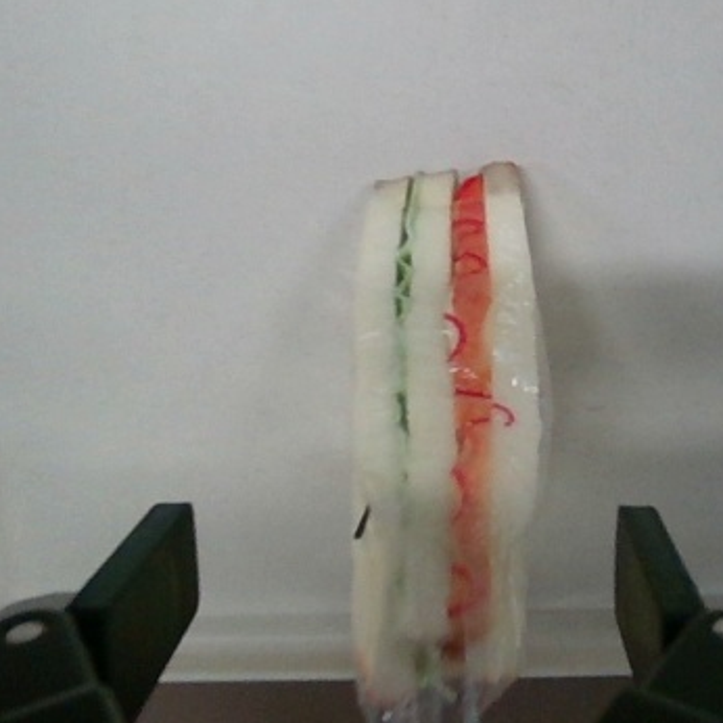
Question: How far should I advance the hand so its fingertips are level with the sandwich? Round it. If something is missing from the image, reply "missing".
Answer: 0.04 m

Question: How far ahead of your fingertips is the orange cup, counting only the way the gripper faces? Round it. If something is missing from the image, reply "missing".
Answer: missing

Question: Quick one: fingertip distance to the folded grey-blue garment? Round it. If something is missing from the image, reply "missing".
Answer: missing

